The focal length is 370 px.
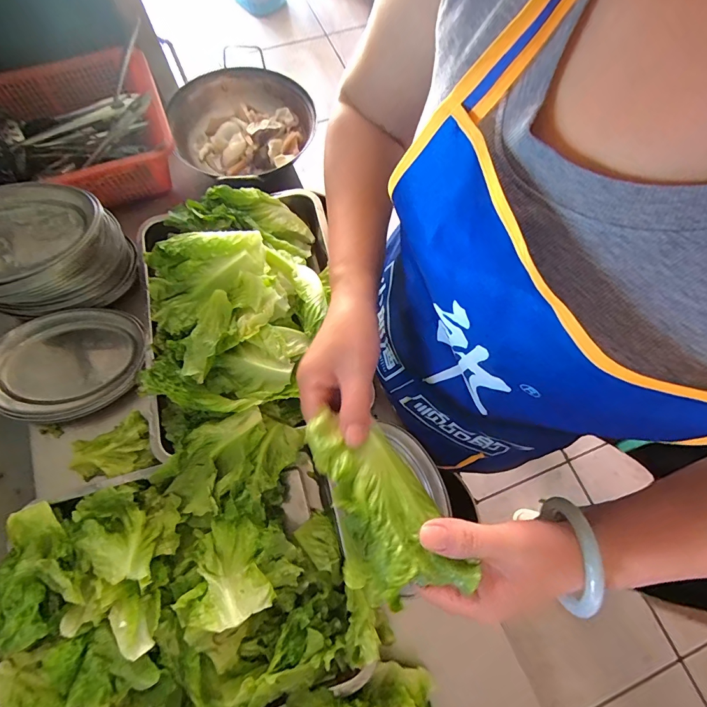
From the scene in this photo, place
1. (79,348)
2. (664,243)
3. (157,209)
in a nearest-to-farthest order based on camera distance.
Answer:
(664,243) < (79,348) < (157,209)

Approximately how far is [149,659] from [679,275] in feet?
1.71

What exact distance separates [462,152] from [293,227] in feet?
1.47

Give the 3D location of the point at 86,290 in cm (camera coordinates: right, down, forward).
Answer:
(-39.3, -9.2, 55.1)

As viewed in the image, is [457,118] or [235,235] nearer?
[457,118]

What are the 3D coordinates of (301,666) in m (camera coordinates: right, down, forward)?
(-0.053, 0.318, 0.379)

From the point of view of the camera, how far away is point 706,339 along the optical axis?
0.534 ft

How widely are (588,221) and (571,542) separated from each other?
205 mm

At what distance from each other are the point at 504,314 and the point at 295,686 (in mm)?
431

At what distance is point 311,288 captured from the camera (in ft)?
1.65

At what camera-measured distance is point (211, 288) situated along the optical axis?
471mm

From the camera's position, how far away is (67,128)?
650 mm

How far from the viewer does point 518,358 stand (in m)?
0.22

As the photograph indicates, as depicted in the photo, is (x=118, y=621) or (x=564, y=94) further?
(x=118, y=621)

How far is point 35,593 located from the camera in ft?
1.29

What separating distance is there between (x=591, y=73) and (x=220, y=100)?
759mm

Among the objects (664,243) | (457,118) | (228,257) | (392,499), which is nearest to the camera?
(664,243)

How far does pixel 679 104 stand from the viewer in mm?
155

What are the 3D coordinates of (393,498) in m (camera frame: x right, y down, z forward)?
(0.029, 0.106, 0.273)

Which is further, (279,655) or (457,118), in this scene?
(279,655)

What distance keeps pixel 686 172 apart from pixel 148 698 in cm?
56.7

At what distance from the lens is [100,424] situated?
0.54 metres

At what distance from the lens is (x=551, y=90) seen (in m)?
0.18
